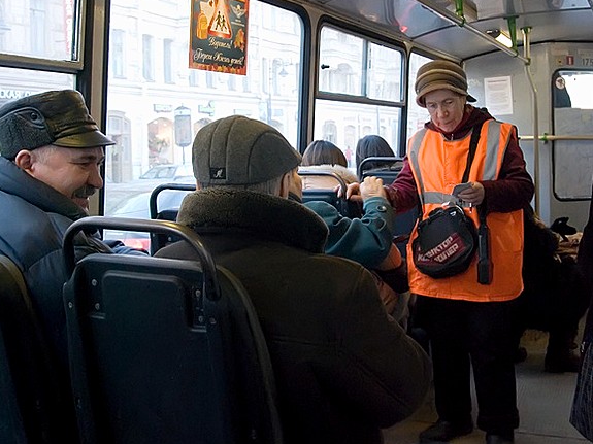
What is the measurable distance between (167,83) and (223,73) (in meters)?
0.45

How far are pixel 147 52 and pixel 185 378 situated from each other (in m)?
2.23

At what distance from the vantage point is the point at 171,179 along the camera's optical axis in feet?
11.7

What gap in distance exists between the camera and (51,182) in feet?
6.84

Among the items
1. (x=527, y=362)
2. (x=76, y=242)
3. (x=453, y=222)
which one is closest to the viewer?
(x=76, y=242)

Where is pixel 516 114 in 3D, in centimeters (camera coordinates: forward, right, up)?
(701, 216, 105)

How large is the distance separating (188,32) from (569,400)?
2.60m

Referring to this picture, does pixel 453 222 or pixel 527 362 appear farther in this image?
pixel 527 362

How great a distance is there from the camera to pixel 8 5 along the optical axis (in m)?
2.69

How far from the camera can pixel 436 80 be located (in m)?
2.63

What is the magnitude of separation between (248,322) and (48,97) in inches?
44.0

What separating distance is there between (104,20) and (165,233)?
1932 mm

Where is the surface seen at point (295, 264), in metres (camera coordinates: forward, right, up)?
(1.41, 0.00, -0.08)

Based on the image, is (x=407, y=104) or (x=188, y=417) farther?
(x=407, y=104)

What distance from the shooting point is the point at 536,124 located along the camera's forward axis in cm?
630

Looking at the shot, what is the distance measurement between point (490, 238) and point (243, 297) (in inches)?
63.1

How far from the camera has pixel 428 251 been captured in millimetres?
2724

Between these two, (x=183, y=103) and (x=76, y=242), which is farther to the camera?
(x=183, y=103)

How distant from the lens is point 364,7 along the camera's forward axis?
15.4ft

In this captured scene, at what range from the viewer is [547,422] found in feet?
10.7

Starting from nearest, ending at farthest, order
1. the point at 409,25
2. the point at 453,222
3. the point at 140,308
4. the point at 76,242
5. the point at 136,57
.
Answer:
the point at 140,308
the point at 76,242
the point at 453,222
the point at 136,57
the point at 409,25

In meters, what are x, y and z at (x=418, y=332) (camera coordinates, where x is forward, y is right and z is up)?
(3.92, 0.66, -0.60)

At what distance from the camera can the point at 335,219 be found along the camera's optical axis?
2.51 meters
